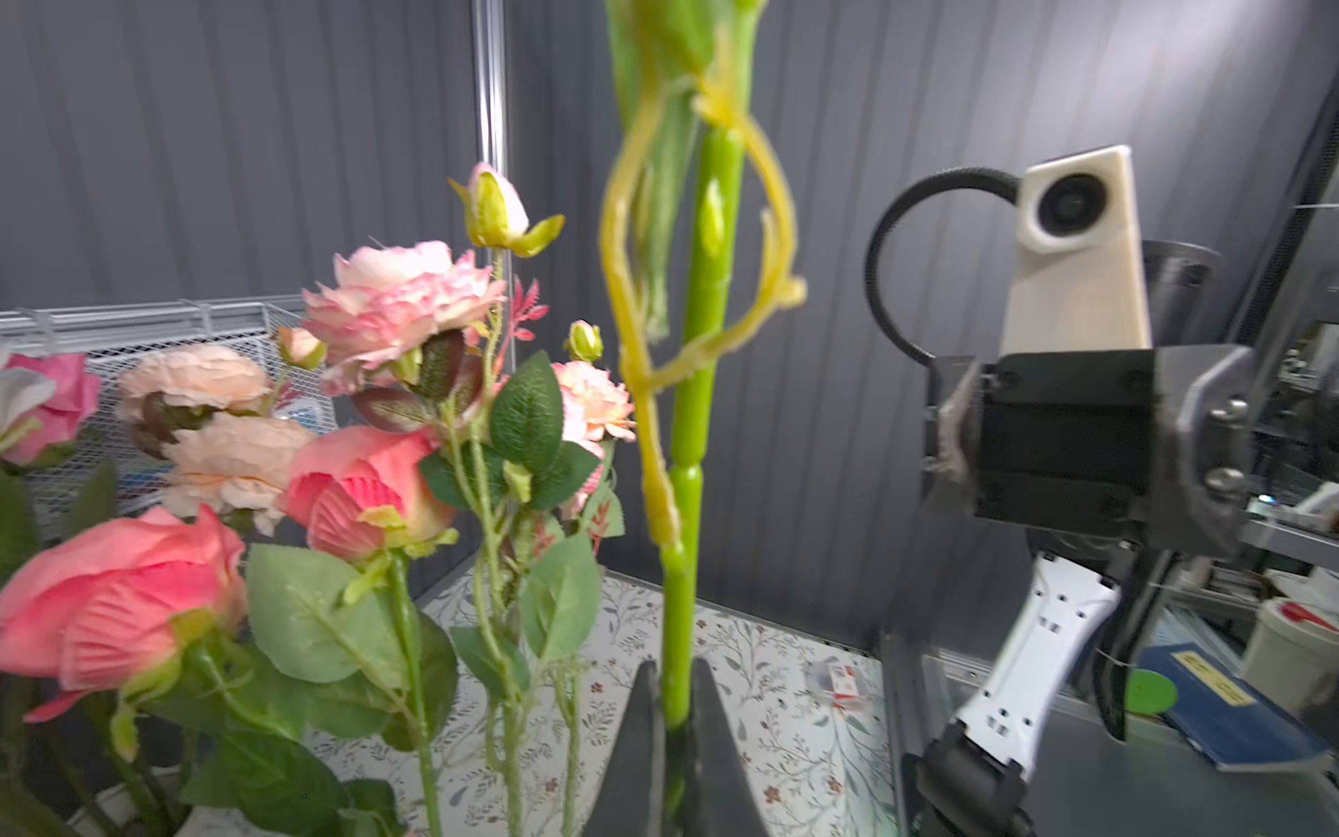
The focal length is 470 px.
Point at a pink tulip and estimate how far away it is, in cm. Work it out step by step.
Location: (356, 472)
Edges: (284, 510), (421, 476)
Size in the image = sqrt((421 - 284)^2 + (510 - 476)^2) = 141 px
Physical size ≈ 6.1 cm
Distance = focal length * physical size / size in the image = 470 * 6.1 / 141 = 20.3 cm
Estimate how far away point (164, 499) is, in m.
0.266
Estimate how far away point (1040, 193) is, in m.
0.186
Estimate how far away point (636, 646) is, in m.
0.718
